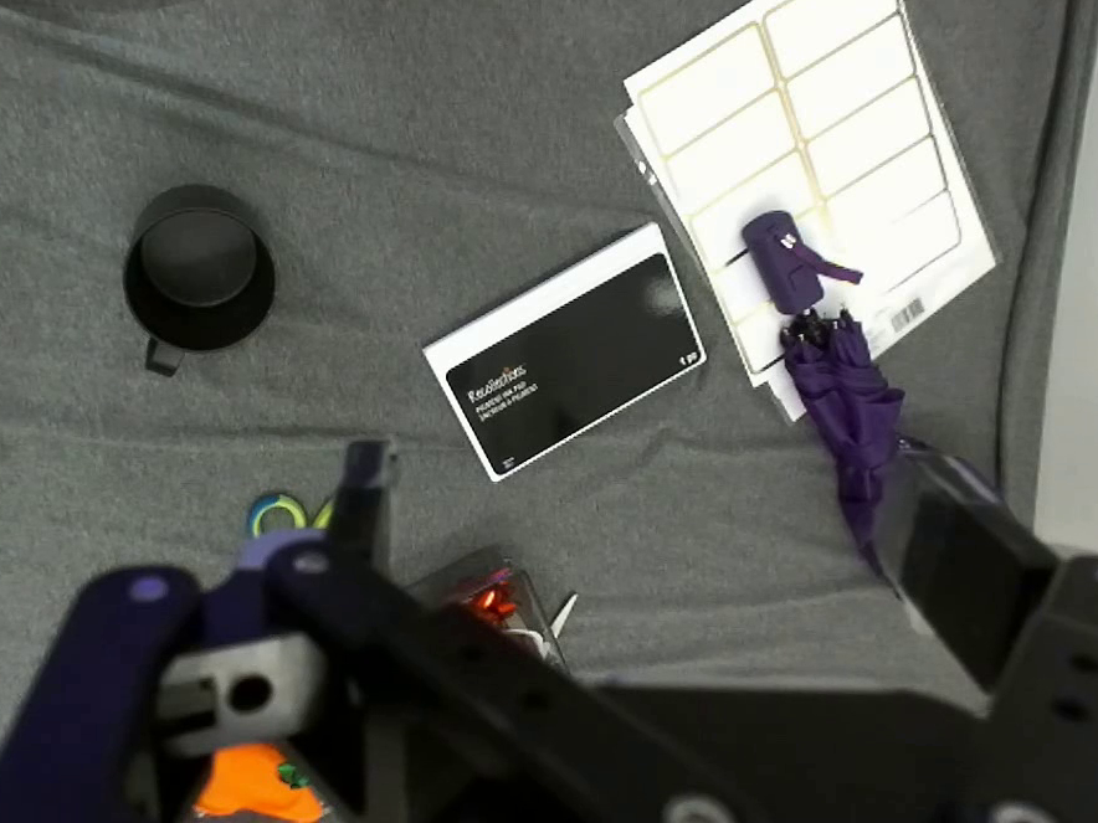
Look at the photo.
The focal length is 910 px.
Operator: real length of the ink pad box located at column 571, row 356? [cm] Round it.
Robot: ~19 cm
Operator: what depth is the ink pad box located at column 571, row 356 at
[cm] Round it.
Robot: ~68 cm
